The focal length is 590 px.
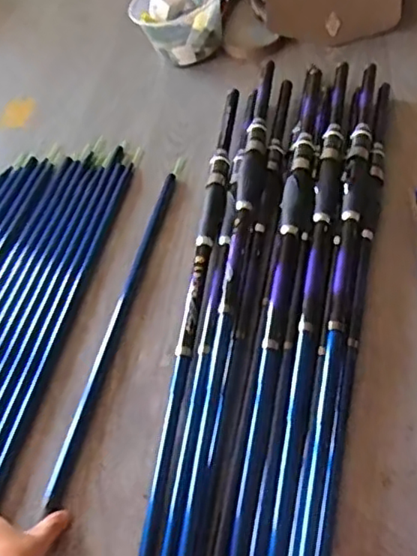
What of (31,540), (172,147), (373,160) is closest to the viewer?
(31,540)

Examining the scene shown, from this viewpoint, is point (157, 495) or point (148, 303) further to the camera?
point (148, 303)

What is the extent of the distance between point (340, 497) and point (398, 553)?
0.070 meters

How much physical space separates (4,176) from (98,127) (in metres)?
0.181

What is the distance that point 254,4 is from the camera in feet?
3.770

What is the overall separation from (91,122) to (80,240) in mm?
286

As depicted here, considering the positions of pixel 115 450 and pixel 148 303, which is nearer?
pixel 115 450

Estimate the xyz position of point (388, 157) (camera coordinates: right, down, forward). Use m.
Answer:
(0.256, -0.169, 0.848)

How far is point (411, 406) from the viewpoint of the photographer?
58.1 cm

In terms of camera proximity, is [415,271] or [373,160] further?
[373,160]

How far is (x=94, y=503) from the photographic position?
1.832ft

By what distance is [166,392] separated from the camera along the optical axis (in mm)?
626

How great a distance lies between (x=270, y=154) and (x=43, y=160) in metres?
0.348

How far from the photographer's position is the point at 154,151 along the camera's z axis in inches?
36.54

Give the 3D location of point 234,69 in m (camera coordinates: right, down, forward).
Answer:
(0.044, -0.348, 1.021)

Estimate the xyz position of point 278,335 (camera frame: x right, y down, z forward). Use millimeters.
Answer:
(75, 61, 630)

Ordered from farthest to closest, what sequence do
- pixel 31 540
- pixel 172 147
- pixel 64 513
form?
pixel 172 147, pixel 64 513, pixel 31 540

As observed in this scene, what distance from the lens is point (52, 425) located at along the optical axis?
625 millimetres

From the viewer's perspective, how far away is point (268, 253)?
73.3cm

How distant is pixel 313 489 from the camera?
542mm

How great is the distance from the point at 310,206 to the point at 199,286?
18.4cm

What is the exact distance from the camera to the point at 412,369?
611 millimetres

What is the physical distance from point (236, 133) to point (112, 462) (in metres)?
0.521
